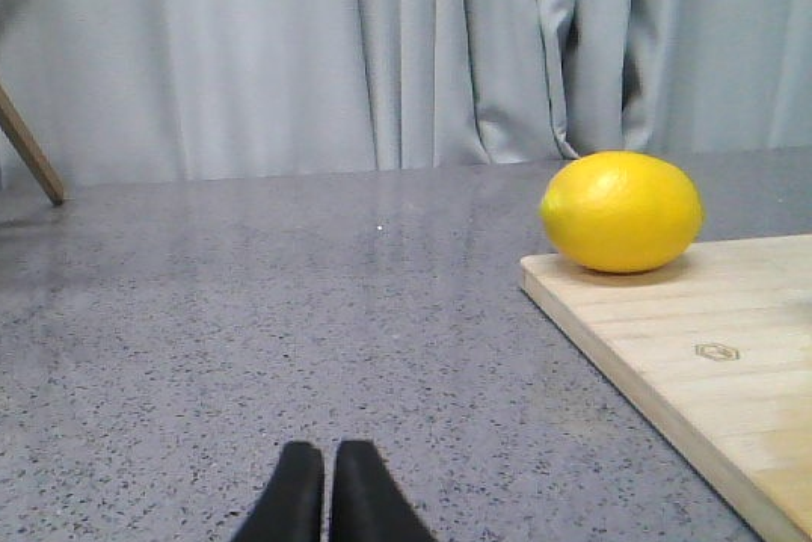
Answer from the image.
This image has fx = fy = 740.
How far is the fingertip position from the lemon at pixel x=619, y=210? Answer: 0.301m.
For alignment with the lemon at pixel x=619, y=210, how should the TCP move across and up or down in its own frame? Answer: Right by 0.148m; down by 0.025m.
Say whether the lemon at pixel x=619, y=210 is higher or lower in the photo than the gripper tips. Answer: Higher.
